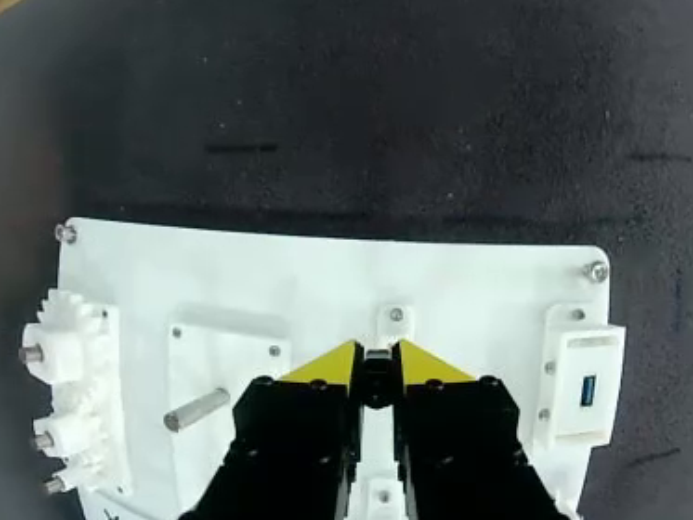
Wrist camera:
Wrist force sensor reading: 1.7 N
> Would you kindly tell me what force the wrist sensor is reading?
1.7 N
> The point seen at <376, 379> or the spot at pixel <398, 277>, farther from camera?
spot at pixel <398, 277>
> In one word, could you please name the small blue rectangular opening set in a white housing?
Port
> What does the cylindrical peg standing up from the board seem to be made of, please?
The peg seems to be made of metal.
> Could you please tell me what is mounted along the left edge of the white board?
A set of white gears
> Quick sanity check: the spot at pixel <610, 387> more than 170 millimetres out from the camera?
Nope.
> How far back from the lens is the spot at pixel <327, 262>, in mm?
167
